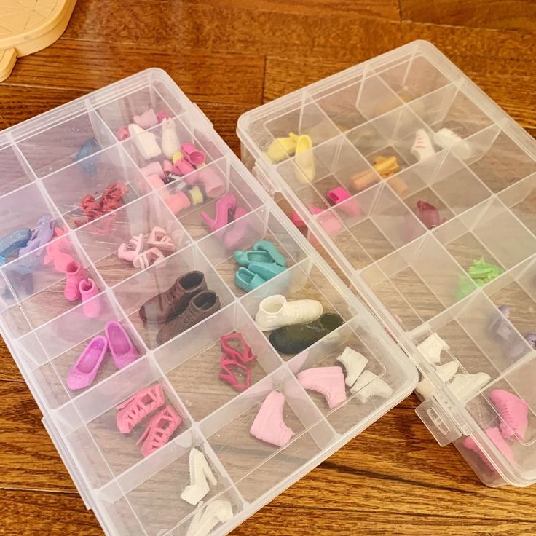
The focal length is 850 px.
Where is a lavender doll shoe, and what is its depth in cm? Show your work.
Location: (87, 364)
Endpoints: (72, 389), (104, 337)
Apparent span = √((104 - 72)² + (389 - 337)²) = 61 px
True span ≈ 2.7 cm
Depth = focal length × true span / apparent span = 850 × 2.7 / 61 = 37.6 cm
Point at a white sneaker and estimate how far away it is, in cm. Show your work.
Location: (286, 312)
Endpoints: (255, 316), (323, 308)
Apparent span = √((323 - 255)² + (316 - 308)²) = 68 px
True span ≈ 3.1 cm
Depth = focal length × true span / apparent span = 850 × 3.1 / 68 = 38.8 cm
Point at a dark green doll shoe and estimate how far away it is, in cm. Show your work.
Location: (304, 333)
Endpoints: (272, 345), (342, 319)
Apparent span = √((342 - 272)² + (345 - 319)²) = 75 px
True span ≈ 3.4 cm
Depth = focal length × true span / apparent span = 850 × 3.4 / 75 = 38.5 cm
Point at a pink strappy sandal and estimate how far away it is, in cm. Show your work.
Location: (159, 430)
Endpoints: (141, 453), (174, 408)
Apparent span = √((174 - 141)² + (453 - 408)²) = 56 px
True span ≈ 2.3 cm
Depth = focal length × true span / apparent span = 850 × 2.3 / 56 = 34.9 cm
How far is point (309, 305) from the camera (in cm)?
39.0
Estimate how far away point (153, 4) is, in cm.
49.5
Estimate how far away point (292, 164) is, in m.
0.427
